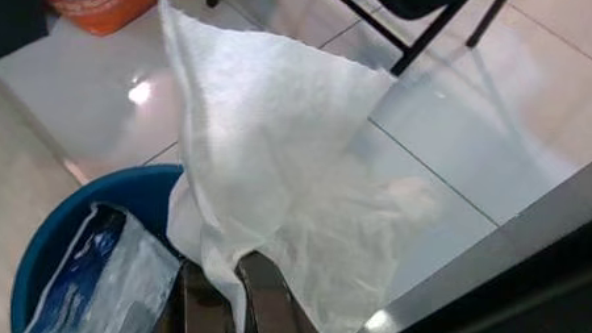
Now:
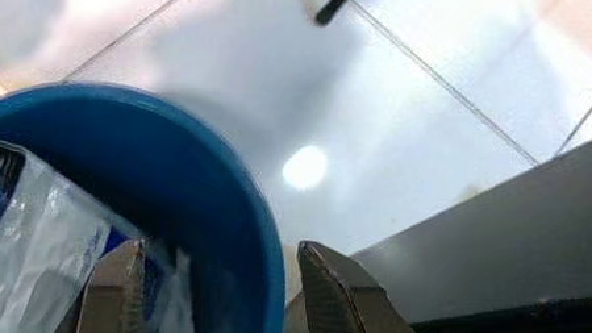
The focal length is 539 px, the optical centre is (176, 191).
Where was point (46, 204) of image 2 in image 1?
[138, 251]
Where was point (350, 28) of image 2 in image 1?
[370, 137]
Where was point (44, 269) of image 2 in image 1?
[134, 299]
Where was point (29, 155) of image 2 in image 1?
[129, 215]
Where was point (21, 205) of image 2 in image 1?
[123, 250]
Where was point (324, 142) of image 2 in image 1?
hidden
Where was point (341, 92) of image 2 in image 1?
hidden
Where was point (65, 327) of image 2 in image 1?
on the gripper
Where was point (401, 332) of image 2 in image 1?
on the gripper
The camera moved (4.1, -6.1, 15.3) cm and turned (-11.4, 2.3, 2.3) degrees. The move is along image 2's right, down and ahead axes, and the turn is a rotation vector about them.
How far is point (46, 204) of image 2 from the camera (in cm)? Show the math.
In image 1: (138, 251)
Lens distortion: small
With the camera's turn undone = (138, 251) rotated by (11.4, -2.3, -2.3) degrees = (117, 145)
Parallax in x = 117 - 46 = 71 px
Pixels from centre = 117 - 176 = -59 px
Depth = (focal length · move right - pixels from centre · move ahead) / parallax = (539 · 4.1 - (-59) · 15.3) / 71 = (2209.9 - (-902.7)) / 71 = 3112.6 / 71 = 43.8 cm
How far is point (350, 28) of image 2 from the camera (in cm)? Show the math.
In image 1: (370, 137)
Lens distortion: small
With the camera's turn undone = (370, 137) rotated by (11.4, -2.3, -2.3) degrees = (349, 19)
Parallax in y = 19 - 28 = -9 px, too small to triangulate
Depth by eye ≈ 82.4 cm
